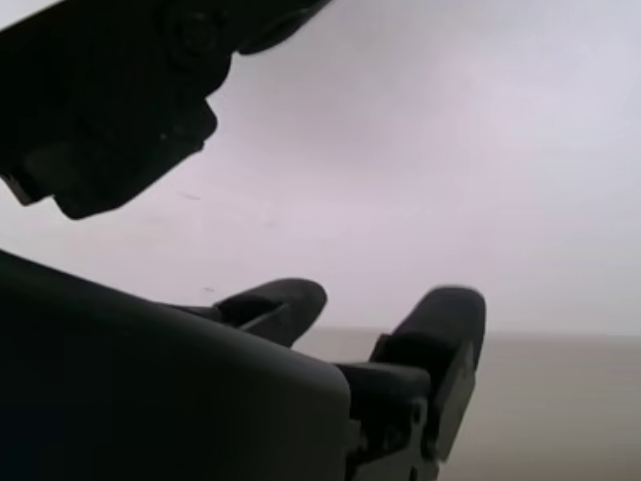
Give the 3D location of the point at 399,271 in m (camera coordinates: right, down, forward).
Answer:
(0.054, 0.021, 0.467)

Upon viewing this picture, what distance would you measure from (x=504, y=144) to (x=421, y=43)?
10.0cm

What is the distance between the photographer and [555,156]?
398 millimetres

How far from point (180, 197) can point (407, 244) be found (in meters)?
0.154

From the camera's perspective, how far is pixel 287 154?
380mm

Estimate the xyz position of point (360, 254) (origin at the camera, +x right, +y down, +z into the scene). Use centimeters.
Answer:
(2.6, 0.9, 44.8)

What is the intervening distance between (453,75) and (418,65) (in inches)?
0.81

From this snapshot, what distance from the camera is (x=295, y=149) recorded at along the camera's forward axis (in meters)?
0.378

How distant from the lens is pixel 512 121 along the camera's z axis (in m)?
0.369

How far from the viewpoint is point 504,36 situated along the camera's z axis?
1.020 feet

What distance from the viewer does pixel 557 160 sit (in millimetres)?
401

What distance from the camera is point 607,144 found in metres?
0.388

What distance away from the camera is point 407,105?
1.167 ft

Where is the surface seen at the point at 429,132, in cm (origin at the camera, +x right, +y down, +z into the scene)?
(6.1, -6.1, 37.5)

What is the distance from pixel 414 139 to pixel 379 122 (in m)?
0.026

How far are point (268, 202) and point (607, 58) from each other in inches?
7.85

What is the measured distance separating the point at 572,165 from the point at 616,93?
63 mm

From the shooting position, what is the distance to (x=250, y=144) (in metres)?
0.372
